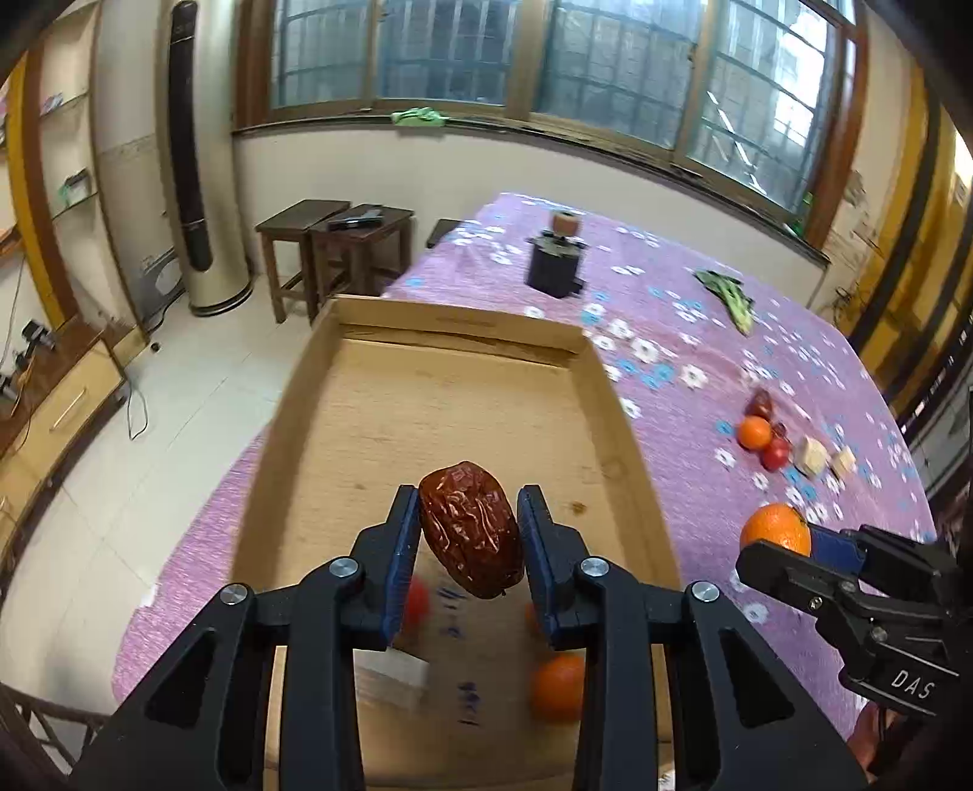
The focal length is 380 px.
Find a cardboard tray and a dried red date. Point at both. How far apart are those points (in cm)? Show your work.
Cardboard tray: at (396, 391), depth ≈ 25.4 cm
Dried red date: at (467, 517), depth ≈ 10.5 cm
Gap in the image plane ≈ 6.3 cm
Depth gap = 25.4 - 10.5 = 14.9 cm
Distance = √(gap in the image plane² + depth gap²) = √(6.3² + 14.9²) = 16.2 cm
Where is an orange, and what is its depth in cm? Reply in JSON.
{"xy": [775, 522], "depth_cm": 10.4}
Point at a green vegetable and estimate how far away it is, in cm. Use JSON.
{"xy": [724, 286], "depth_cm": 49.0}
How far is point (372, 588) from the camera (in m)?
0.075
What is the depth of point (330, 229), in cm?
117.7
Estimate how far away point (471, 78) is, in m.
1.133
